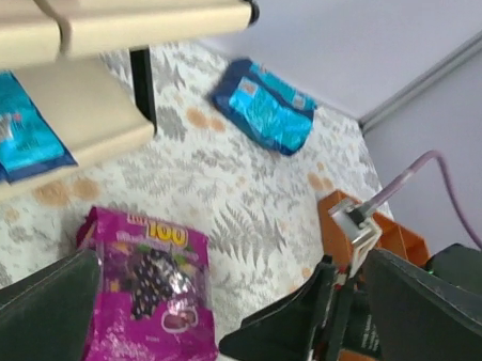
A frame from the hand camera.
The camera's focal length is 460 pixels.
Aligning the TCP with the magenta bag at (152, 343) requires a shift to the left.
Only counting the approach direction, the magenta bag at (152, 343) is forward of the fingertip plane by 3.2 inches.
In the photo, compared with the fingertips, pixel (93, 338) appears lower.
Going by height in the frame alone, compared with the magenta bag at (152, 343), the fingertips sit higher.
